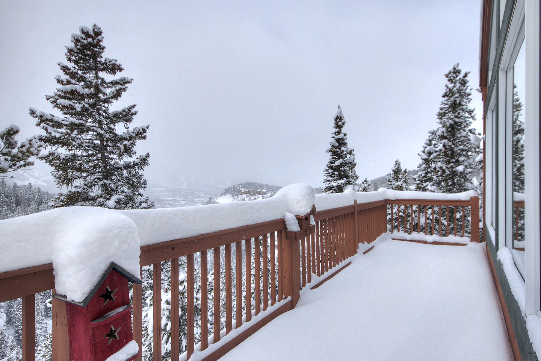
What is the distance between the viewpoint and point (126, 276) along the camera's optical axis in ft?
2.78

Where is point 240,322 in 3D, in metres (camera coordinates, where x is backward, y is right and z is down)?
(-1.71, -0.21, 1.01)

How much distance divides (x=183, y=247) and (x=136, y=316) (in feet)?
1.23

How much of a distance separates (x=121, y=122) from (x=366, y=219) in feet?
33.1

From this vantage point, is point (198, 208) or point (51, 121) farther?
point (51, 121)

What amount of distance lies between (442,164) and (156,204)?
1378 cm

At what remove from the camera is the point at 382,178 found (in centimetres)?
3092

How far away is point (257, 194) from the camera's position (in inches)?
198

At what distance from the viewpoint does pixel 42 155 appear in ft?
25.3

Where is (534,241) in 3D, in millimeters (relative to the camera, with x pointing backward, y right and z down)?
(-998, 1100, 254)

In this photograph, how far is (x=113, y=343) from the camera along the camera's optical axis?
0.82 metres

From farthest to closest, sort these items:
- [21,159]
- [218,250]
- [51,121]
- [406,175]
[406,175] → [51,121] → [21,159] → [218,250]

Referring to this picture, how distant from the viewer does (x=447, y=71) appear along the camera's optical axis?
40.9 feet

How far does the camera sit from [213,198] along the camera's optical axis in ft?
24.0

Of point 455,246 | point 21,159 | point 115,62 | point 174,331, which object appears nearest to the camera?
point 174,331

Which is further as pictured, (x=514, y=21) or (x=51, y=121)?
(x=51, y=121)

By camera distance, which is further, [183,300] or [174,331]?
[183,300]

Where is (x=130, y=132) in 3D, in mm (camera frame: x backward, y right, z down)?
(-9438, -5498, -1872)

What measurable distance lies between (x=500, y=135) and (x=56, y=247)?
309cm

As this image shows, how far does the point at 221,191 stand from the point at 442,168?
36.7 feet

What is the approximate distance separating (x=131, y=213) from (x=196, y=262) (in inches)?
221

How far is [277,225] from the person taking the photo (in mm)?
2064

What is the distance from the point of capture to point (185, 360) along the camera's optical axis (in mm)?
1372
